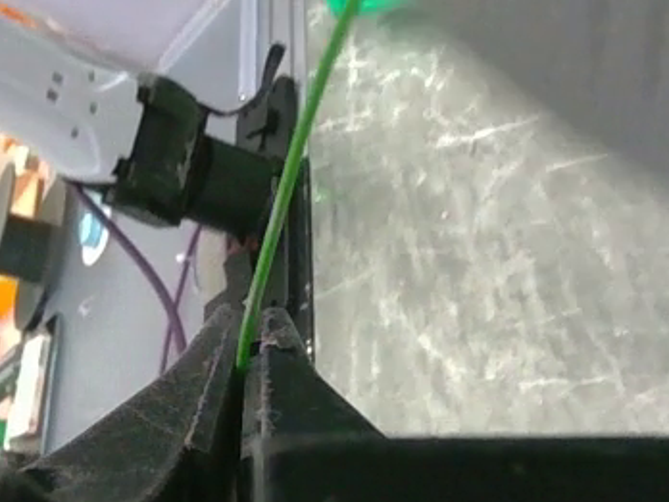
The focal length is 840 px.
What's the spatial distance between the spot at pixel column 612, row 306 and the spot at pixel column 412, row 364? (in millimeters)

About 122 mm

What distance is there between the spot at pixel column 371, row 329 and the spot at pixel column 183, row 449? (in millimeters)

About 404 mm

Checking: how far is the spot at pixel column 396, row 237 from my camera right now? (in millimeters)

About 491 mm

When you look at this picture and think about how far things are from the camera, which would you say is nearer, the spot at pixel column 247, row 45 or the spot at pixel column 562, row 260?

The spot at pixel column 562, row 260

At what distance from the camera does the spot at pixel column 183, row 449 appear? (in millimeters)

About 83 mm

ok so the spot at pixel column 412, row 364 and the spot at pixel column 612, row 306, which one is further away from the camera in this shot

The spot at pixel column 412, row 364

